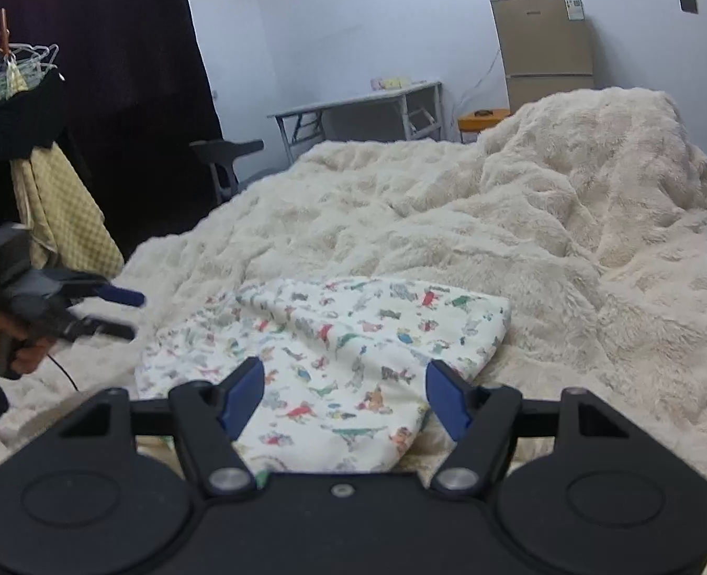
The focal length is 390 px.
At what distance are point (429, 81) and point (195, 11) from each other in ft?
5.513

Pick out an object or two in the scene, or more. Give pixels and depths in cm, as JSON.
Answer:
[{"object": "beige fridge", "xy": [543, 48], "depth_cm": 115.5}, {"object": "dark chair", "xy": [225, 148], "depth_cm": 159.6}, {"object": "grey folding table", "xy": [357, 101], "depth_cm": 178.7}, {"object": "cream fluffy blanket", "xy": [540, 226], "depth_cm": 45.4}]

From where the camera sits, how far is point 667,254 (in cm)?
36.2

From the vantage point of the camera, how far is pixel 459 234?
46.9 cm

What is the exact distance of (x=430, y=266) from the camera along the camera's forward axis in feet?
1.458

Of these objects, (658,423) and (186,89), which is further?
(186,89)

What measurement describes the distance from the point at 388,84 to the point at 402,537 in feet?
7.078

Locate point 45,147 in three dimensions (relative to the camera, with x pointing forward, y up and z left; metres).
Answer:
(1.043, 0.519, 1.155)

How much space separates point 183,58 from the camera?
196.3cm

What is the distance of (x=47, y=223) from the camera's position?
1096 mm

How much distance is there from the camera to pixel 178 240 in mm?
931

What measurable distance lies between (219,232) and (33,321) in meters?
0.681

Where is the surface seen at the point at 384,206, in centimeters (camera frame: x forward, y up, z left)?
(88.3, 18.7, -7.3)

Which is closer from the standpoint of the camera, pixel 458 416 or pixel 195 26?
pixel 458 416

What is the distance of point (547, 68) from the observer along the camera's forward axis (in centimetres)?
119.5

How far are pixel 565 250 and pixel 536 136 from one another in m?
0.270

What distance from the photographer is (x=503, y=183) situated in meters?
0.592

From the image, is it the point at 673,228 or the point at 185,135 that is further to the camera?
the point at 185,135
